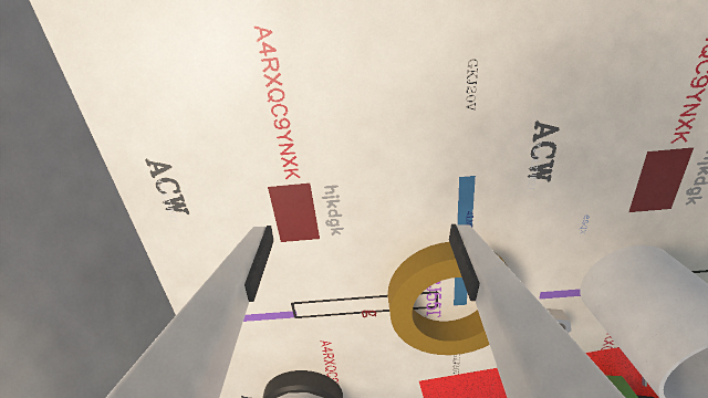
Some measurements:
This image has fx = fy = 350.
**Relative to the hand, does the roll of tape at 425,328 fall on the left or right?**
The roll of tape lies to the gripper's right.

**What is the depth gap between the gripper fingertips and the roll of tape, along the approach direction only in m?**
The fingertips would draw level with the roll of tape after a forward move of 0.105 m.

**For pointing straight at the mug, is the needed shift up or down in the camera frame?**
In the wrist camera frame, the gripper points at the mug by going down.

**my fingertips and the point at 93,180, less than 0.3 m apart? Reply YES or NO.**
NO

